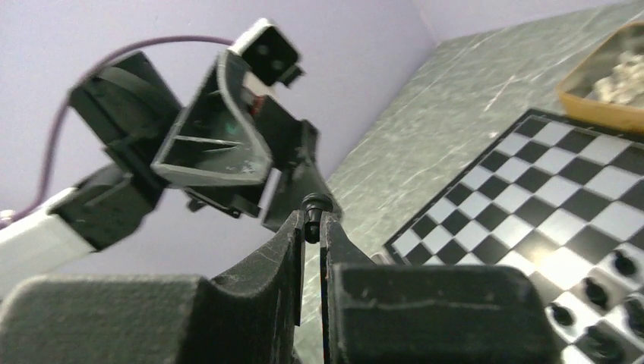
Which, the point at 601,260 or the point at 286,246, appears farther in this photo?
the point at 601,260

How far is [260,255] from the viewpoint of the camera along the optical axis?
0.306ft

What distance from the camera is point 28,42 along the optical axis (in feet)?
1.666

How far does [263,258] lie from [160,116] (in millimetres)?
231

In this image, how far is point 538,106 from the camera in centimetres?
46.3

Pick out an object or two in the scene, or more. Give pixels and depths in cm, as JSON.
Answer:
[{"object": "board", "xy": [531, 205], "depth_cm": 35.7}]

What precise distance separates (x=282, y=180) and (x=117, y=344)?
230mm

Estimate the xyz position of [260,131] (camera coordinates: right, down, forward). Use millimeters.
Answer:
(-53, -38, 258)

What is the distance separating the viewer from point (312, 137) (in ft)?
0.927

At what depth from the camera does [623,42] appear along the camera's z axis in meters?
0.394

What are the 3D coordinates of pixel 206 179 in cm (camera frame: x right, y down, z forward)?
(-7.0, -0.1, 18.9)

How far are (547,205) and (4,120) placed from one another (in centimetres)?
76.9

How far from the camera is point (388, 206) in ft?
1.792

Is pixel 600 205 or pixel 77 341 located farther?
pixel 600 205

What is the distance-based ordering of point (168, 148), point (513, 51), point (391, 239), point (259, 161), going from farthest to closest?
1. point (513, 51)
2. point (391, 239)
3. point (168, 148)
4. point (259, 161)

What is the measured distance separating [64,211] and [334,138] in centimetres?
55.1

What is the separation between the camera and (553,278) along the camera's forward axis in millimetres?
297

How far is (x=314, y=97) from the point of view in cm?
71.9
